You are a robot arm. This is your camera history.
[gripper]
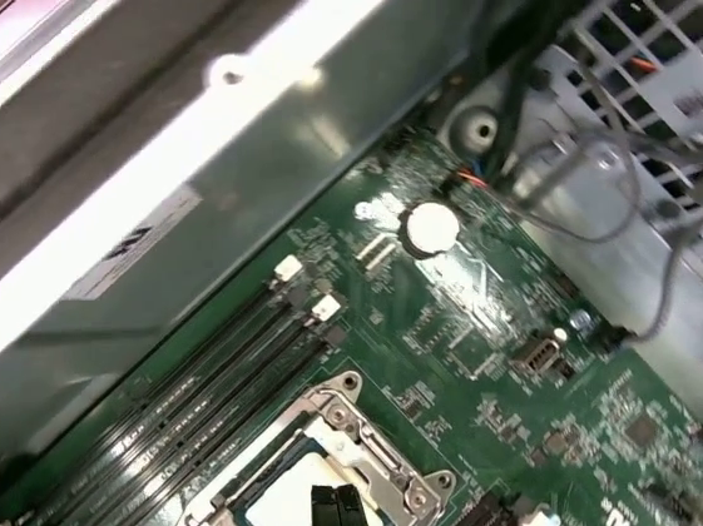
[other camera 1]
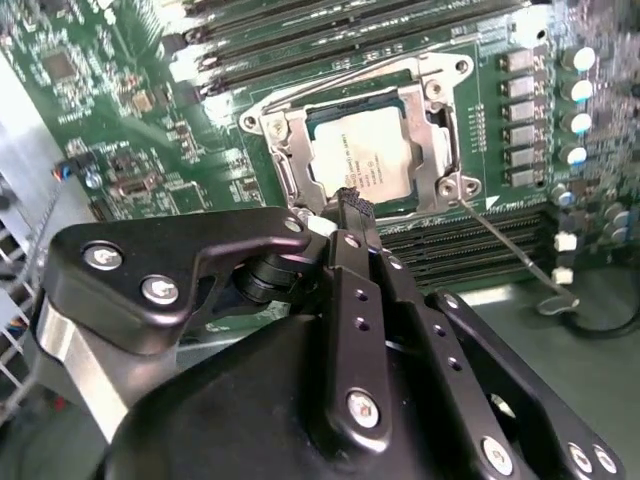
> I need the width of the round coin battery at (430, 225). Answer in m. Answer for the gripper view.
0.025
